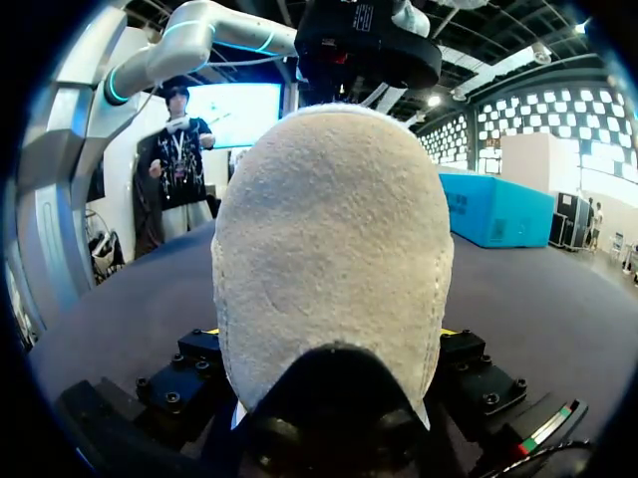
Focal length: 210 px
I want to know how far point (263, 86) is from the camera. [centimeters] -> Approximately 146.6cm.
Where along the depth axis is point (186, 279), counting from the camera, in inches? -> Approximately 8.2in.
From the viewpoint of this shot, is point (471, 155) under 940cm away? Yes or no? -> Yes.
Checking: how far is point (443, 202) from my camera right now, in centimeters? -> Approximately 5.4cm.
